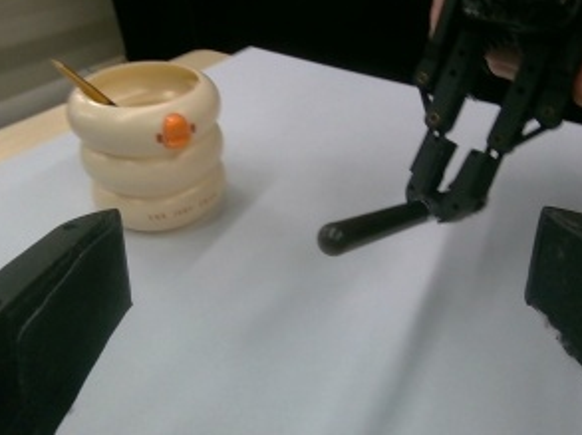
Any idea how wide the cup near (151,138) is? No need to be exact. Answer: To grasp the cup near (151,138), the gripper must open about 10 centimeters.
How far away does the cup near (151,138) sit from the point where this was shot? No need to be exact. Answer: In camera coordinates, the cup near (151,138) has a depth of 27 centimeters.
